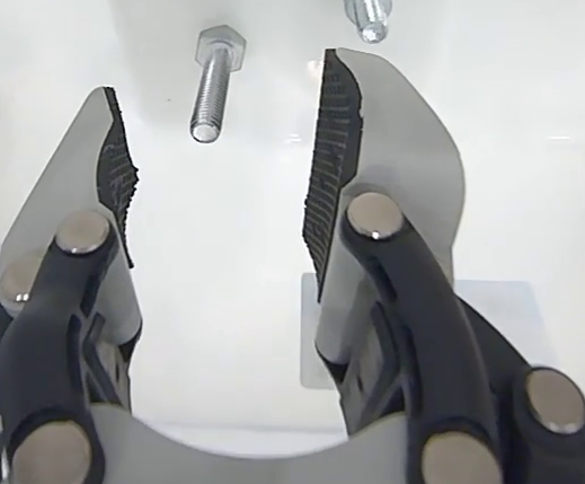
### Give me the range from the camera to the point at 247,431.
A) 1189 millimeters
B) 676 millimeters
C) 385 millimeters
C

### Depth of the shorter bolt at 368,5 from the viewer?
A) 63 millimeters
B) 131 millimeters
B

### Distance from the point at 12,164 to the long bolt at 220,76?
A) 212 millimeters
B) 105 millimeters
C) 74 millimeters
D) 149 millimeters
B

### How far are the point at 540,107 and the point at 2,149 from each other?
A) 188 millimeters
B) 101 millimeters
A

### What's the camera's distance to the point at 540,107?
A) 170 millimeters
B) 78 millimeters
A

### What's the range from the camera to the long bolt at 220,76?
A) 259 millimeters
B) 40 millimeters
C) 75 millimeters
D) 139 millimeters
D

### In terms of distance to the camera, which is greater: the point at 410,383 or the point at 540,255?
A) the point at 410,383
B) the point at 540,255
B

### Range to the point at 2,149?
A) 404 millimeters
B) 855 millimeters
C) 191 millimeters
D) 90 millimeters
C

